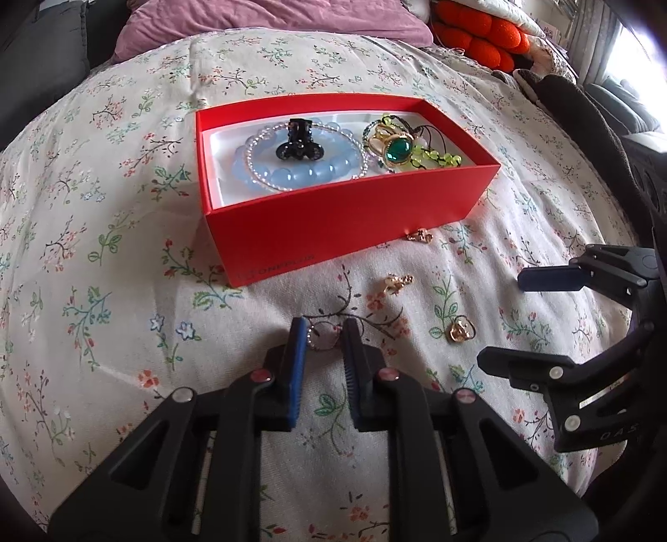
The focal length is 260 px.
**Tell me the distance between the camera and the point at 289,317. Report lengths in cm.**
It's roughly 12.4 centimetres from the lens.

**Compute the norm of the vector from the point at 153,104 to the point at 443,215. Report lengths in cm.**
approx 31.6 centimetres

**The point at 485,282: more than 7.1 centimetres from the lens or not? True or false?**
true

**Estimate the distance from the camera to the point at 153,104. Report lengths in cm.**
It's 20.4 centimetres away.

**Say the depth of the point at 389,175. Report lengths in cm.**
Somewhere near 10.5 centimetres.

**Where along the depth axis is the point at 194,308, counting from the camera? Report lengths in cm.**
Maybe 11.3 centimetres.

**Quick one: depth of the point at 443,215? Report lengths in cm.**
It's about 15.7 centimetres away.

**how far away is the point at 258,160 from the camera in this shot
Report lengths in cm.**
12.0 centimetres or so.

